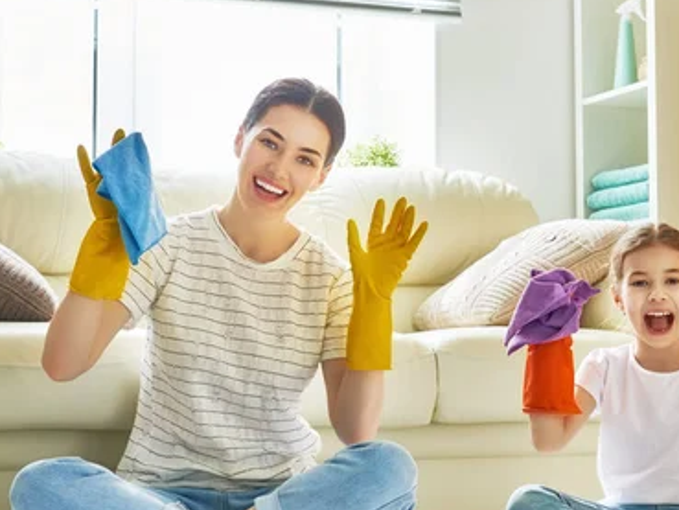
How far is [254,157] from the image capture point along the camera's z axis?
2145 mm

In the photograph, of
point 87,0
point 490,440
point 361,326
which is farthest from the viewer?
point 87,0

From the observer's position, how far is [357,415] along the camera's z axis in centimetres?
211

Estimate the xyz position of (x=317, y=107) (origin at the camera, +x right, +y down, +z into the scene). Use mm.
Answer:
(-34, -226, 2172)

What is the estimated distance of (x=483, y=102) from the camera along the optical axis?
167 inches

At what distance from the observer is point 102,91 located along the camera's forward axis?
3.99 metres

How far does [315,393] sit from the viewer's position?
8.56 feet

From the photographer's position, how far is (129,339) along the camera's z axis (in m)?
2.54

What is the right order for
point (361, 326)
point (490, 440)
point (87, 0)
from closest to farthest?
point (361, 326), point (490, 440), point (87, 0)

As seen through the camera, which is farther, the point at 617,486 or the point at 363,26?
the point at 363,26

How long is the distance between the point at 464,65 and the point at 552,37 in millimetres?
313

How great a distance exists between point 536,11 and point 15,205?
187 centimetres

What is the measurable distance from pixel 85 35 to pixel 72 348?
213 centimetres

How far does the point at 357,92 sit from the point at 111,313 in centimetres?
228

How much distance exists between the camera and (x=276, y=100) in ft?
7.11

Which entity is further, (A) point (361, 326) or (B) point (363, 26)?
(B) point (363, 26)

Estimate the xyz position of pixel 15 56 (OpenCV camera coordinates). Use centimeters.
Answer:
(-88, -54, 392)

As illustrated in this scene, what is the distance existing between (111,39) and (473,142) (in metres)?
1.09

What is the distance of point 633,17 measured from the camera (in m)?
4.26

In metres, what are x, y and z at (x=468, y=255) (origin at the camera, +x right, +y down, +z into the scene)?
(0.31, 0.00, 3.44)

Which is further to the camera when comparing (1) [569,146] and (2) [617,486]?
(1) [569,146]

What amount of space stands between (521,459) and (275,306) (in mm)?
861

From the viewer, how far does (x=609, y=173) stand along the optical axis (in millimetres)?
4084
